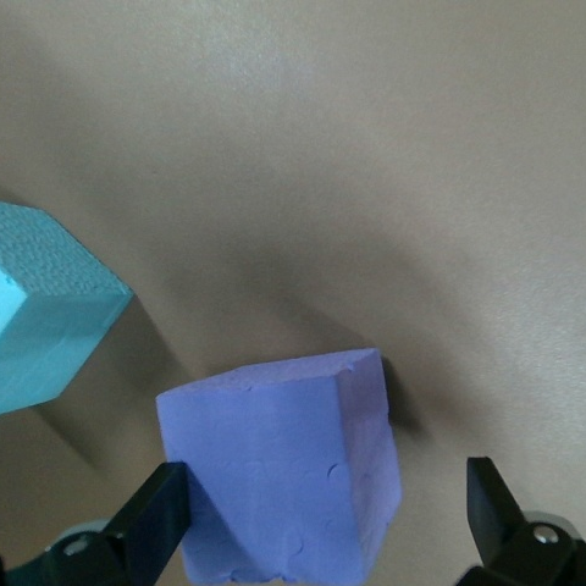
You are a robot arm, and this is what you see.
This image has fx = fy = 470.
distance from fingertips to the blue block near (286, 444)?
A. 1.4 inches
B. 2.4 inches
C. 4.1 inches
A
